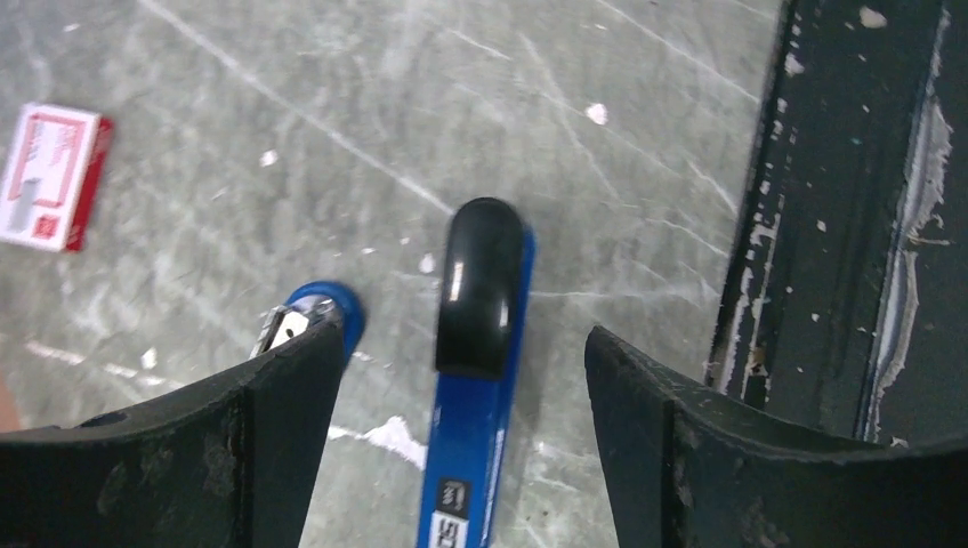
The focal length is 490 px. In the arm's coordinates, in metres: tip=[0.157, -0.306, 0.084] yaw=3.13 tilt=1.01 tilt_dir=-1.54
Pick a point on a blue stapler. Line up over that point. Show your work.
Blue stapler: pixel (468, 445)
Where the gripper would land: (469, 335)
Offset right in the image ≈ -0.002 m
Offset up in the image ≈ -0.040 m
Image right, in the arm's axes = (cos(yaw), sin(yaw)) = (cos(3.13), sin(3.13)) = (-1.000, 0.012)
Image up, in the arm's axes = (-sin(yaw), cos(yaw)) = (-0.012, -1.000)
Move = offset right × image right + offset up × image up = -0.002 × (-1.000, 0.012) + (-0.040) × (-0.012, -1.000) = (0.002, 0.040) m
New position = tip + move = (0.157, -0.306) + (0.002, 0.040) = (0.159, -0.266) m
Length of the move = √(0.002² + 0.040²) = 0.040 m
Lined up before moving (within 0.02 m)? 0.040 ≥ 0.02, so no
